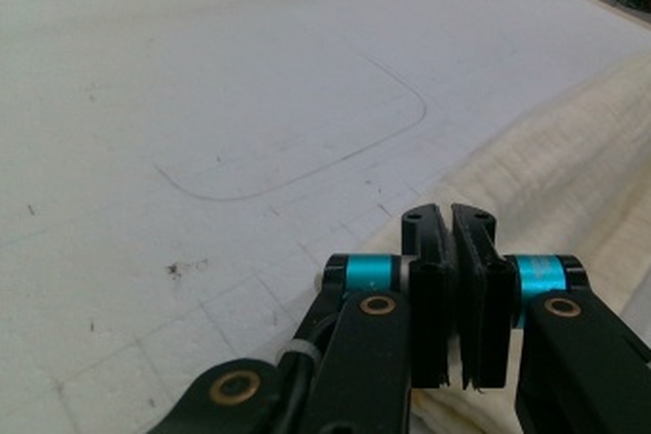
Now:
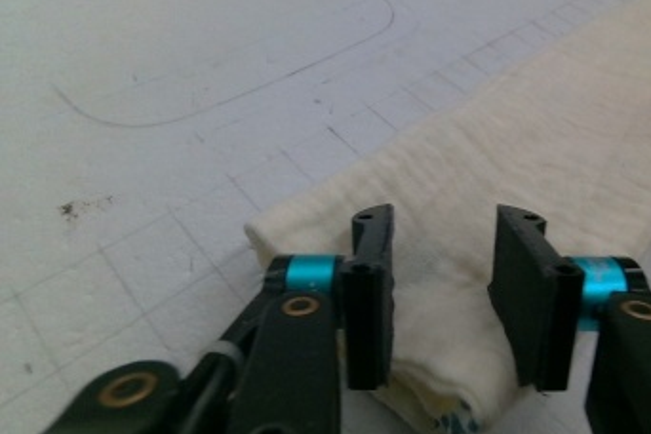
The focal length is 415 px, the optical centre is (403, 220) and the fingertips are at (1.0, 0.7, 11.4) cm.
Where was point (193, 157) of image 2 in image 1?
[270, 227]
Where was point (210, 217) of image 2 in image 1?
[287, 279]
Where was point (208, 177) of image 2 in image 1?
[283, 245]
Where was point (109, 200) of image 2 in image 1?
[205, 263]
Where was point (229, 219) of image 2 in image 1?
[303, 282]
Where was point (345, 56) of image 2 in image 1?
[388, 143]
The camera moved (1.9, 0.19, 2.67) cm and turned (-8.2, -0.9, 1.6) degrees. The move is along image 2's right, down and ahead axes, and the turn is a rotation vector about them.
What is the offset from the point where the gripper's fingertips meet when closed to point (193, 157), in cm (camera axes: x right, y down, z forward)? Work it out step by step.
In image 1: (270, 227)
Lens distortion: small
With the camera's turn undone = (270, 227) rotated by (8.2, 0.9, -1.6) degrees = (276, 171)
Disparity in x = 276 − 193 = 83 px
Pixels from centre = 276 − 403 = -127 px
Depth = (focal length × move right − pixels from centre × move ahead) ÷ disparity = (415 × 1.9 − (-127) × 2.67) ÷ 83 = (788.5 − (-339.09)) ÷ 83 = 1127.59 ÷ 83 = 13.6 cm
Right of the camera = (x − centre x) × depth ÷ focal length = (193 − 403) × 13.6 ÷ 415 = -6.9 cm
Down from the camera = (y − centre y) × depth ÷ focal length = (157 − 220) × 13.6 ÷ 415 = -2.1 cm
From the fingertips = (right, down, depth) − fingertips = (-6.9, -2.1, 13.6) − (1.0, 0.7, 11.4) = (-7.9, -2.8, 2.2) cm
If I closed now, would that point be between the fingertips? no
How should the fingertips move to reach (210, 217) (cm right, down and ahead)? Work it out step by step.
In image 1: (287, 279)
Lens distortion: small
With the camera's turn undone = (287, 279) rotated by (8.2, 0.9, -1.6) degrees = (296, 222)
Disparity in x = 296 − 210 = 86 px
Pixels from centre = 296 − 403 = -107 px
Depth = (focal length × move right − pixels from centre × move ahead) ÷ disparity = (415 × 1.9 − (-107) × 2.67) ÷ 86 = (788.5 − (-285.69)) ÷ 86 = 1074.19 ÷ 86 = 12.5 cm
Right of the camera = (x − centre x) × depth ÷ focal length = (210 − 403) × 12.5 ÷ 415 = -5.8 cm
Down from the camera = (y − centre y) × depth ÷ focal length = (217 − 220) × 12.5 ÷ 415 = -0.1 cm
From the fingertips = (right, down, depth) − fingertips = (-5.8, -0.1, 12.5) − (1.0, 0.7, 11.4) = (-6.8, -0.8, 1.1) cm
If I closed now, would that point be between the fingertips? no
